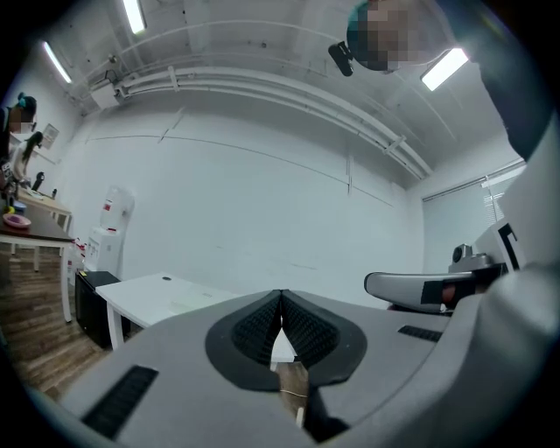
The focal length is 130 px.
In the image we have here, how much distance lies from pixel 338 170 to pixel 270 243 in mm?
1267

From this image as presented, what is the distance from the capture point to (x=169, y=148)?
1187 millimetres

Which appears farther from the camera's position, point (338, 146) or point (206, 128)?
point (338, 146)

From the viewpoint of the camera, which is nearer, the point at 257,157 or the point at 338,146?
the point at 257,157

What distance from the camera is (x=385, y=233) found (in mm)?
1543

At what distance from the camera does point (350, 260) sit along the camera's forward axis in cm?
136.4

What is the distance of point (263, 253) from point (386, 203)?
1.880 meters

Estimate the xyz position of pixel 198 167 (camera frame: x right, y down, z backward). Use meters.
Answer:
(-0.880, -0.613, -1.221)

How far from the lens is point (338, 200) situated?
1.465 meters

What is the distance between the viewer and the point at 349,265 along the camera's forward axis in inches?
53.21

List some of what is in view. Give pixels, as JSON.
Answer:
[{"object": "table", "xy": [157, 294]}]

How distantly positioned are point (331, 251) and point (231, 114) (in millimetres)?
2165

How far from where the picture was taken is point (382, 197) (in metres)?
1.650

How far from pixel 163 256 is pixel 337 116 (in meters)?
2.387

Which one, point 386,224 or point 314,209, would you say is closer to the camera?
point 314,209

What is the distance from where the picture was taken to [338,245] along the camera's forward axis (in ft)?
4.482

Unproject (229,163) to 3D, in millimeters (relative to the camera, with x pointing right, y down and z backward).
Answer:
(-543, -661, -1294)

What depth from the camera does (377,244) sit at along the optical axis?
1.481 meters
